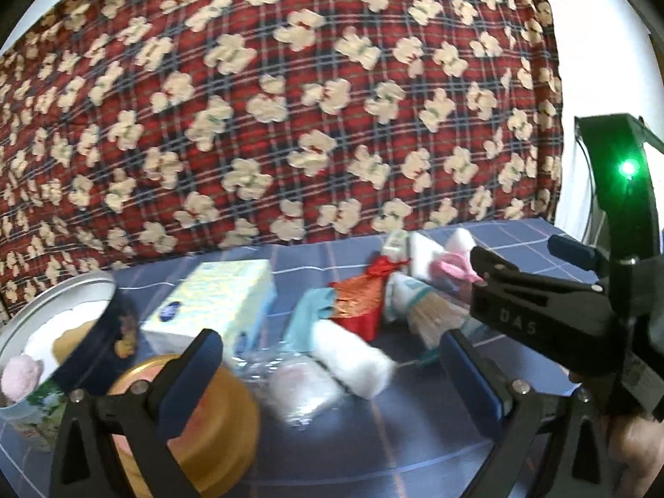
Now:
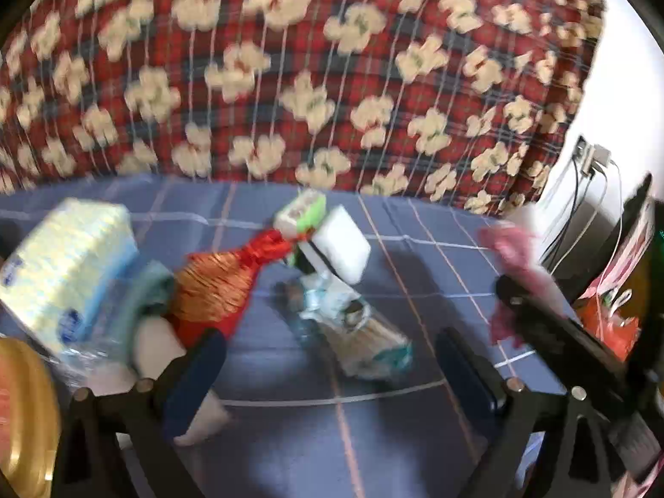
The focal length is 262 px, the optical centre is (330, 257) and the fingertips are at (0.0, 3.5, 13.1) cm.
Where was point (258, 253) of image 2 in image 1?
[378, 272]
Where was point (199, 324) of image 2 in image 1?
[356, 317]
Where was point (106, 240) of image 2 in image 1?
[260, 281]
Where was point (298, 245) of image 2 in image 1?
[401, 266]
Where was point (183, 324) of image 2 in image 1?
[344, 320]
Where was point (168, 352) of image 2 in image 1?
[345, 336]
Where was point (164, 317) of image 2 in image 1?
[329, 319]
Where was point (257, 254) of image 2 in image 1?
[377, 273]
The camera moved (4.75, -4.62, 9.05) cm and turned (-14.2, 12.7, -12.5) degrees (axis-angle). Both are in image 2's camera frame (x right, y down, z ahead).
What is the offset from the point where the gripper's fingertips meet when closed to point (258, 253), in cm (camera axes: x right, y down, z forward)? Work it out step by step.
Match in image 1: (378, 272)
Lens distortion: small
With the camera's turn undone = (378, 272) rotated by (14.2, -12.7, 12.5) degrees = (323, 211)
Parallax in x = 323 - 258 = 65 px
Pixels from centre = 323 - 330 = -7 px
Depth = (focal length · move right - pixels from centre · move ahead) / parallax = (262 · 4.75 - (-7) · 9.05) / 65 = (1244.5 - (-63.35)) / 65 = 1307.85 / 65 = 20.1 cm
Right of the camera = (x - centre x) · depth / focal length = (258 - 330) · 20.1 / 262 = -5.5 cm
Down from the camera = (y - centre y) · depth / focal length = (253 - 257) · 20.1 / 262 = -0.3 cm
Offset = (right, down, depth) - fingertips = (-5.5, -0.3, 20.1) - (0.0, 3.5, 13.1) = (-5.5, -3.8, 7.0) cm
Between the fingers? no
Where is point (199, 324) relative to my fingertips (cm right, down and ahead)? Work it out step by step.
Match in image 1: (356, 317)
Lens distortion: too large to triangulate
Estimated depth ≈ 14.2 cm
Right of the camera ≈ -8.0 cm
Down from the camera ≈ 4.1 cm
Offset = (right, down, depth) - fingertips = (-8.0, 4.1, 14.2) - (0.0, 3.5, 13.1) = (-8.0, 0.6, 1.1) cm
Between the fingers? no
